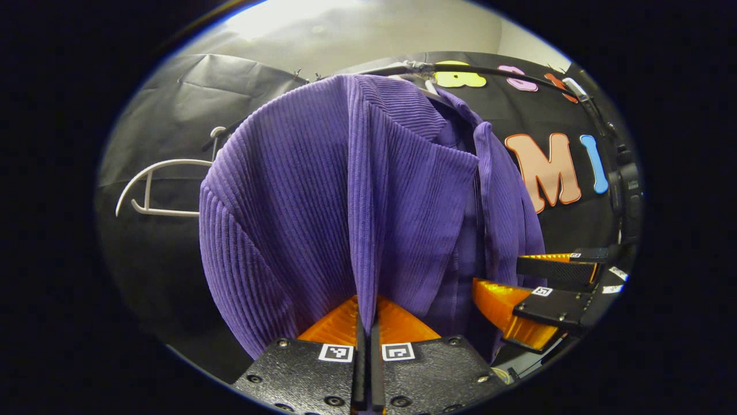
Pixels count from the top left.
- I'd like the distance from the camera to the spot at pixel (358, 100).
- Depth: 9.3 centimetres.
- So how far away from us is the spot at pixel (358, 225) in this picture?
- The camera is 9.7 centimetres from the spot at pixel (358, 225).
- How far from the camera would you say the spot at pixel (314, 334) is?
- Depth: 7.3 centimetres.
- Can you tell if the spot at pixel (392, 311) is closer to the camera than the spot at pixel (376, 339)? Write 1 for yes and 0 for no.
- 0
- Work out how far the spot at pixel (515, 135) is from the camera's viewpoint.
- That's 40.2 centimetres.
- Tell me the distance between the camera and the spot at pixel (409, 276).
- 12.8 centimetres from the camera.
